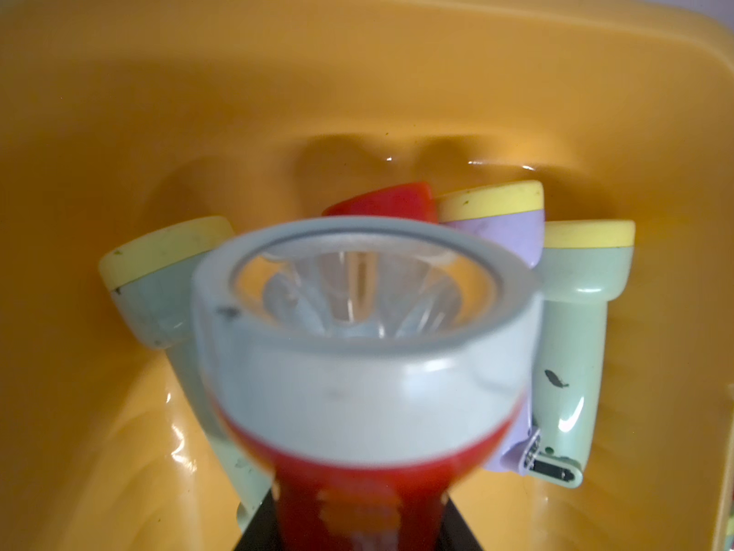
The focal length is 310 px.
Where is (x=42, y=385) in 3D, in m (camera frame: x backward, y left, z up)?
(-0.088, 0.098, -0.031)

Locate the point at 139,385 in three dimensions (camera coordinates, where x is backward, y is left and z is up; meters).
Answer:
(-0.123, 0.096, -0.043)

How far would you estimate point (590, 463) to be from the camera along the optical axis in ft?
0.559

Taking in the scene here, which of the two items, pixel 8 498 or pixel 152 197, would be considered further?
pixel 152 197

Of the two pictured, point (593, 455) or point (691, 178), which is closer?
point (691, 178)

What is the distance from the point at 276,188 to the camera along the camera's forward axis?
13.9 cm

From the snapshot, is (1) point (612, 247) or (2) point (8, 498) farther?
(1) point (612, 247)

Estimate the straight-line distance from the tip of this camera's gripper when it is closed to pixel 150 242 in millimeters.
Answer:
91

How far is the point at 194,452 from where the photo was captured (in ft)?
0.455

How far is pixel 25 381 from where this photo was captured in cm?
8.3

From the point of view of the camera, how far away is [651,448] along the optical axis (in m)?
0.145

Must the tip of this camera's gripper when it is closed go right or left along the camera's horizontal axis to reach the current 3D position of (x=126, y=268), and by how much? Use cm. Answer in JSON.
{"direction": "left", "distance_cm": 7.0}

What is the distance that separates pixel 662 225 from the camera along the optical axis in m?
0.138

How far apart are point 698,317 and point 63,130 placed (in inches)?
9.06

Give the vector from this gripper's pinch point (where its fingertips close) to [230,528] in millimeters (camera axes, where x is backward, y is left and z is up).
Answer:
(-54, 66, -63)

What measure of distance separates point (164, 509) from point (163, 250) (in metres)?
0.117

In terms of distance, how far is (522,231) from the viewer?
0.122 meters

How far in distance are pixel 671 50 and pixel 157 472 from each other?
23.5 centimetres

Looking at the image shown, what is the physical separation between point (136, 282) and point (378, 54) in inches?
3.78

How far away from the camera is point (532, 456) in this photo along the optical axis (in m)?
0.144

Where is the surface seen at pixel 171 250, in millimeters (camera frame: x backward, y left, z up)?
(-95, 61, 7)

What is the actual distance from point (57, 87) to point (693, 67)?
180mm

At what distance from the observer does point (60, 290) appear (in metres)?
0.095

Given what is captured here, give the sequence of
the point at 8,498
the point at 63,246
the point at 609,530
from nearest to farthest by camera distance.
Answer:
the point at 8,498
the point at 63,246
the point at 609,530

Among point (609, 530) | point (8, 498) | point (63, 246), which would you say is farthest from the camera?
point (609, 530)

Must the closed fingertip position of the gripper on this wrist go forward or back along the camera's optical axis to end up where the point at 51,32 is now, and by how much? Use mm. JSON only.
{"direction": "back", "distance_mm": 25}

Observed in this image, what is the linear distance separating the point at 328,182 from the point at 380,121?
3.3 centimetres
